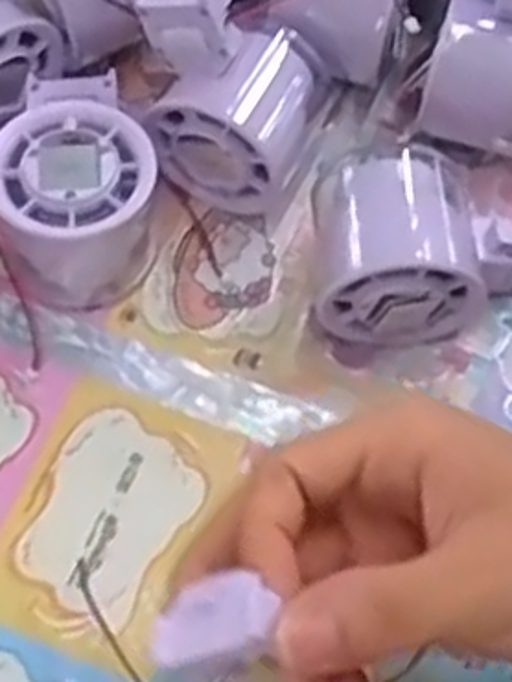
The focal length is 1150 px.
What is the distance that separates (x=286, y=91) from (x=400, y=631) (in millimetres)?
221

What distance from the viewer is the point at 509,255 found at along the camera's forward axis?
414 millimetres

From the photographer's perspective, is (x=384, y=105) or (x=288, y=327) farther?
(x=384, y=105)

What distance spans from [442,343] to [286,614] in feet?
0.59

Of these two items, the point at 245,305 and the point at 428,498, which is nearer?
the point at 428,498

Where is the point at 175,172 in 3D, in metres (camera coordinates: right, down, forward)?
(-0.032, -0.066, 0.450)

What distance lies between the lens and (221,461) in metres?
0.41

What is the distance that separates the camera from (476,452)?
0.31 metres

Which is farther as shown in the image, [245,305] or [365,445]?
[245,305]

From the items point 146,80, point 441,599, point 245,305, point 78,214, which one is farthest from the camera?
point 146,80

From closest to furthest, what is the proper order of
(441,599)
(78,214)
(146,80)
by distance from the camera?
(441,599)
(78,214)
(146,80)

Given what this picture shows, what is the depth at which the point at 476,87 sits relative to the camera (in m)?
0.44

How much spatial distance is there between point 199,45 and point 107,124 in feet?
0.14

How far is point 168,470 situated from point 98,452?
26mm

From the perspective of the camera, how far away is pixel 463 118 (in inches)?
17.77

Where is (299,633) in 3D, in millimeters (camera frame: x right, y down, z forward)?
(10, 69, 277)

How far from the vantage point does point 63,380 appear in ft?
1.38

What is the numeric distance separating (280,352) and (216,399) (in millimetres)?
30

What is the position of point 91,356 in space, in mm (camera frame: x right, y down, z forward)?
(-61, 6, 425)

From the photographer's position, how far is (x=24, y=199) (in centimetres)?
39.6

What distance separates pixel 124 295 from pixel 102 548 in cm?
9.7

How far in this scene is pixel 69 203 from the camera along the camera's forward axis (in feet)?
1.29

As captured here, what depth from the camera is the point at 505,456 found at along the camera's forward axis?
12.21 inches
